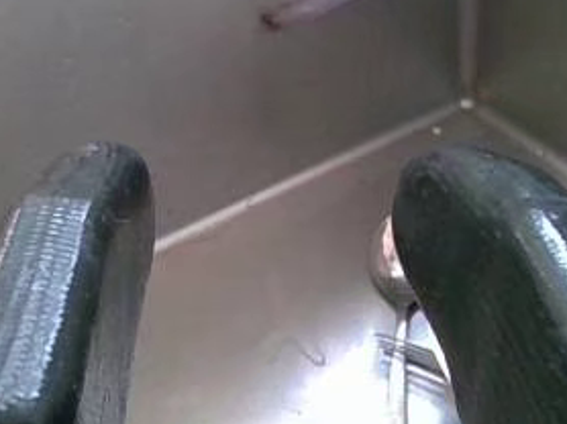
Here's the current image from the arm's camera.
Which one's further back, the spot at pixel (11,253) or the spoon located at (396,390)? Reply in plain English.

The spoon located at (396,390) is further.

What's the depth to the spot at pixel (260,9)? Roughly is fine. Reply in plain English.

423 mm.

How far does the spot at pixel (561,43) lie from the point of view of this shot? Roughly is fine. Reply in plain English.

447 mm or so.

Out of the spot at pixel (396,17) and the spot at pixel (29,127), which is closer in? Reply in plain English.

Should be the spot at pixel (29,127).

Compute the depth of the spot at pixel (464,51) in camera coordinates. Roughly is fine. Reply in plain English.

I'd say 513 mm.

